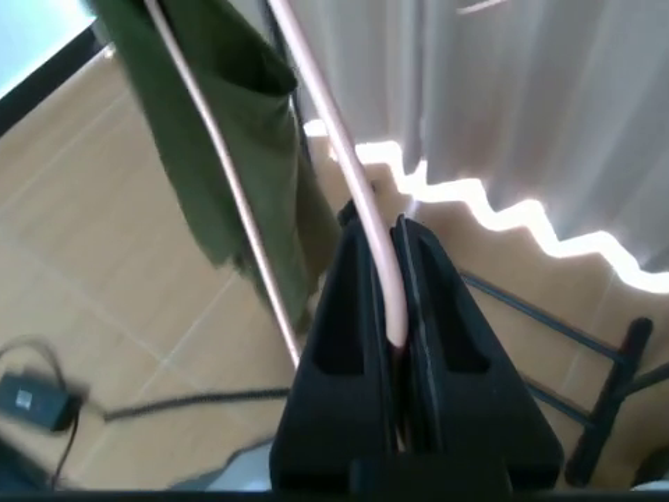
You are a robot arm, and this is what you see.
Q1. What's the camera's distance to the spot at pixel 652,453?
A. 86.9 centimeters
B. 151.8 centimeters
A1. A

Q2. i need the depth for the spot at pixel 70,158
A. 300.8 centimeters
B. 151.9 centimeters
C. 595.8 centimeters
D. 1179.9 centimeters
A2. B

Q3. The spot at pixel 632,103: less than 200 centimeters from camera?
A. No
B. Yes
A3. B

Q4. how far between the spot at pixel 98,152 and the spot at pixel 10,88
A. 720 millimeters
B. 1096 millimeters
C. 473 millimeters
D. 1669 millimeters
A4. C

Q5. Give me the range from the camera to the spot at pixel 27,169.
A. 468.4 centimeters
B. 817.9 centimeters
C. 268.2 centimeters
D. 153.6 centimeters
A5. D

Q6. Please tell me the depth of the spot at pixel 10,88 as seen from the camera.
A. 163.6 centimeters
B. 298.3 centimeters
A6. A

